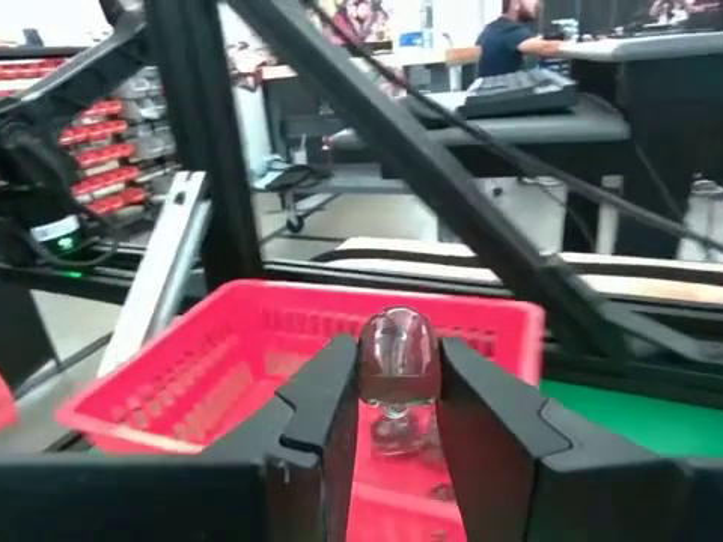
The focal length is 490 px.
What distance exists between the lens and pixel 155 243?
284 mm

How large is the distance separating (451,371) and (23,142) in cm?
43.7

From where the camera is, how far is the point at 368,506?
0.132 m

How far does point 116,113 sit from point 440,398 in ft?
11.144

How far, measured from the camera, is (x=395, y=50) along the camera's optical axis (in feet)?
6.107

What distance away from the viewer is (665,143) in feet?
1.807

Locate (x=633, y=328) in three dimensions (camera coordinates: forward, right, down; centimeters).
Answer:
(23.1, 12.8, 2.7)

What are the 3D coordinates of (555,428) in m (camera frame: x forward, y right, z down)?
(0.065, 0.025, 0.021)

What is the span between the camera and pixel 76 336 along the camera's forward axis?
6.529 feet

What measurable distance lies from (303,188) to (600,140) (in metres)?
2.066

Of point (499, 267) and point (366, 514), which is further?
point (499, 267)

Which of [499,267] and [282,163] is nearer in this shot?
[499,267]

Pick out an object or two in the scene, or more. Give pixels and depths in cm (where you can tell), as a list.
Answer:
- clear glassy trinket [396,345]
- red tray [241,362]: 25.1 cm

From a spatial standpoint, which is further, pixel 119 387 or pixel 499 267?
pixel 499 267

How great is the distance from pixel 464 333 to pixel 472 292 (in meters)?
0.077

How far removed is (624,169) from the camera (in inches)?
22.50

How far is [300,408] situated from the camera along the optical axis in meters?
0.070

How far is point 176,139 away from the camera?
11.35 inches
